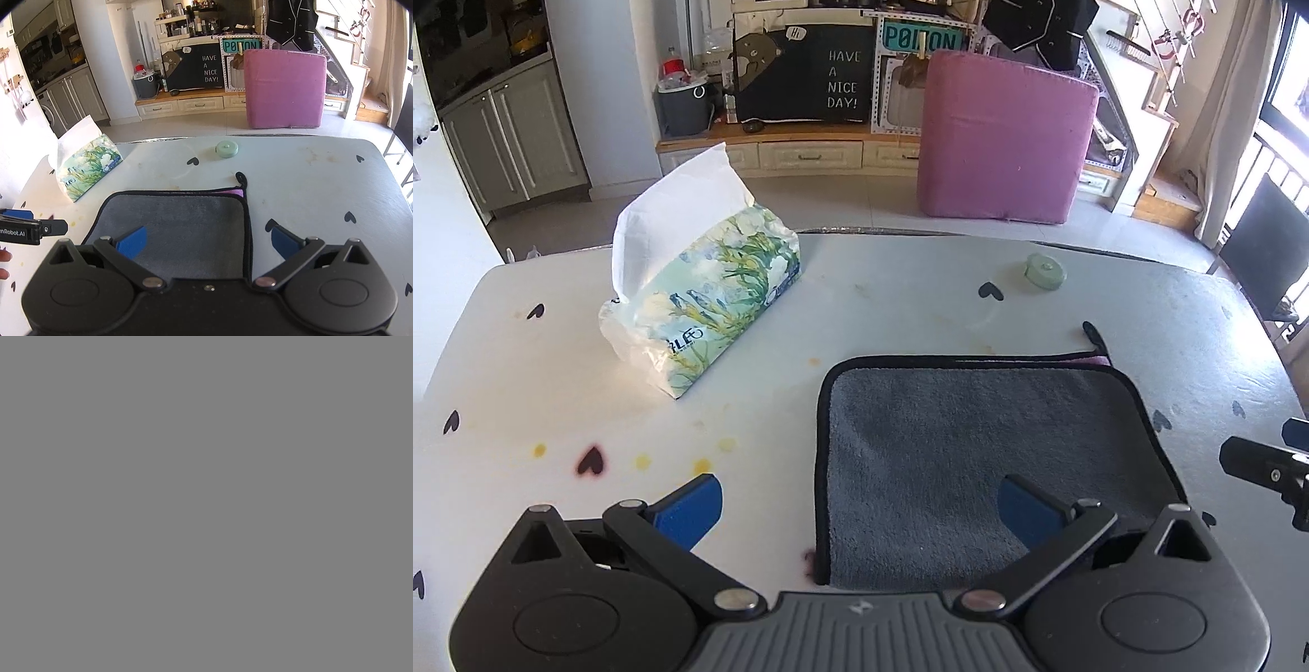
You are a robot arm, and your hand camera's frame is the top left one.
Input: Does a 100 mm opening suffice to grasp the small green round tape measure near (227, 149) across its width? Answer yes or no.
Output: Yes.
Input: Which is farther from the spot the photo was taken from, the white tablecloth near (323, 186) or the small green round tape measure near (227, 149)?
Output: small green round tape measure
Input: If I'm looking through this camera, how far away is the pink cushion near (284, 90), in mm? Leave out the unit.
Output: 1444
